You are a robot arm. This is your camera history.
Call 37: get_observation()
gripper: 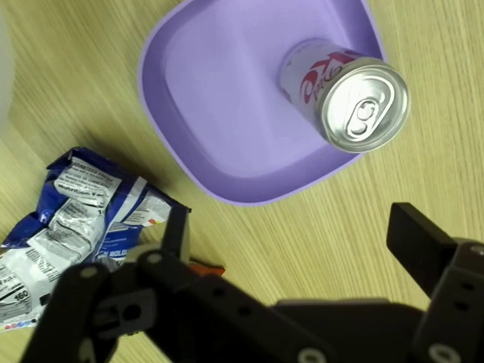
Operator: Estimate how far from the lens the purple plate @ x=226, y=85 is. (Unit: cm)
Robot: approximately 31.5 cm
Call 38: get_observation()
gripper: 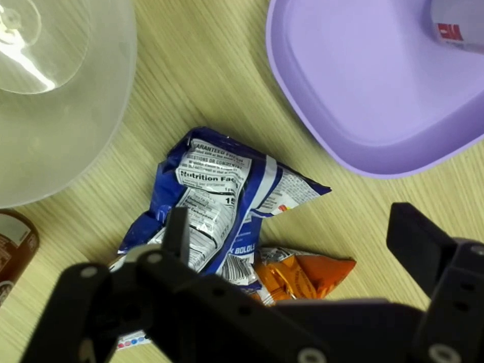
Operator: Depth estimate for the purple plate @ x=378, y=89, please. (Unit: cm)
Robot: approximately 28.9 cm
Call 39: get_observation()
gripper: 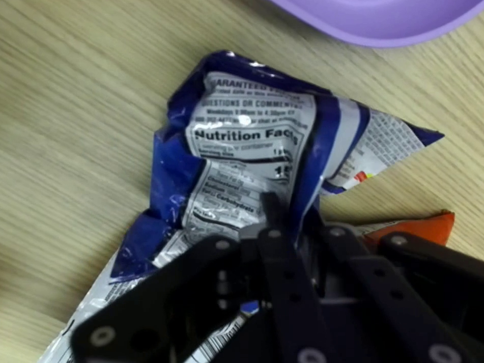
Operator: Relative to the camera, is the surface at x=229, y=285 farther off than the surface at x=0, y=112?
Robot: no
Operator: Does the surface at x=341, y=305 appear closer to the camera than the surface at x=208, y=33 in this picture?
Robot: yes
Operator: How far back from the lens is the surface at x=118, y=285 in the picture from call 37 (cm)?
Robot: approximately 10.4 cm
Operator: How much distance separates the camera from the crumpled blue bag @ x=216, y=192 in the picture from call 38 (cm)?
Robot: approximately 26.1 cm
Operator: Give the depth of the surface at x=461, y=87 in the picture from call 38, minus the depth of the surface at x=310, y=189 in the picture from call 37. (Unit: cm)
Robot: -8.5 cm
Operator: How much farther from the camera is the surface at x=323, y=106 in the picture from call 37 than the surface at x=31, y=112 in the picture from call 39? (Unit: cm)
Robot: 3.8 cm
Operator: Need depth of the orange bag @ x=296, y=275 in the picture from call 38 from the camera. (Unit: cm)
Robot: approximately 30.6 cm
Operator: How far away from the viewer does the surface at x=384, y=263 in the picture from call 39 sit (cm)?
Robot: approximately 10.2 cm
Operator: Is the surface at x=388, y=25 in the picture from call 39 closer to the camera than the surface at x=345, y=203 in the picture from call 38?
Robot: yes
